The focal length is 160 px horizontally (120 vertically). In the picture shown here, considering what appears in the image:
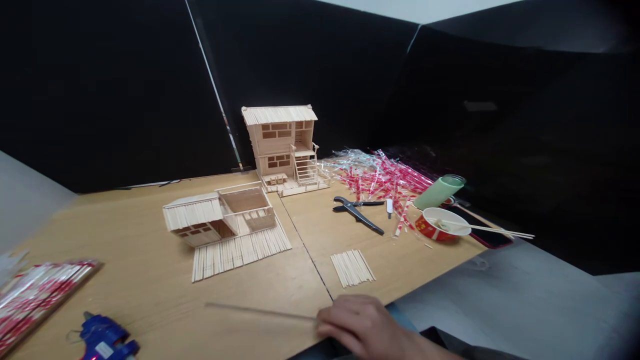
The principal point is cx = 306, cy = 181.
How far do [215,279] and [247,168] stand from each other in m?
0.491

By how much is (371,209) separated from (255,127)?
1.587ft

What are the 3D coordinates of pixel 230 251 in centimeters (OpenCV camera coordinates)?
(-17.9, 21.9, 37.4)

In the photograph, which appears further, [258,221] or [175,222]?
[258,221]

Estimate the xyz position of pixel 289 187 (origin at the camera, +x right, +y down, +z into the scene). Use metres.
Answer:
(-0.061, 0.025, 0.593)

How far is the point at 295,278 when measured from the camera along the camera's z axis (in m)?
0.333

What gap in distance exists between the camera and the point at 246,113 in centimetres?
42.6

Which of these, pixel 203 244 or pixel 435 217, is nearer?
pixel 203 244

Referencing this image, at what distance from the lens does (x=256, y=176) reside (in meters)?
0.659

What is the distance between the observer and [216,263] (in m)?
0.351

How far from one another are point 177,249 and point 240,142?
45.3 centimetres

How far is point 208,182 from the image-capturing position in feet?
2.012

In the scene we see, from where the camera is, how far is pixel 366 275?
0.342 meters

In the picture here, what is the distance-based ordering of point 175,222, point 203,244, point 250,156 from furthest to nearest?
point 250,156 > point 203,244 > point 175,222

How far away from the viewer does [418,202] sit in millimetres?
530

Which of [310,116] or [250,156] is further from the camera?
[250,156]

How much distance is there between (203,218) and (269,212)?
141 mm

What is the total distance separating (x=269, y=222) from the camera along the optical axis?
410mm

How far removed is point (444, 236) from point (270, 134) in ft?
1.973

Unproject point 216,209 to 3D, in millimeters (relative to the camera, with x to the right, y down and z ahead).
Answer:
(-190, 77, 339)

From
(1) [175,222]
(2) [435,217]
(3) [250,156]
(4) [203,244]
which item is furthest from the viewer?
(3) [250,156]

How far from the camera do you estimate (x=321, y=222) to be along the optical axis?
18.27 inches

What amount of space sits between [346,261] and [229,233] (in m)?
0.307
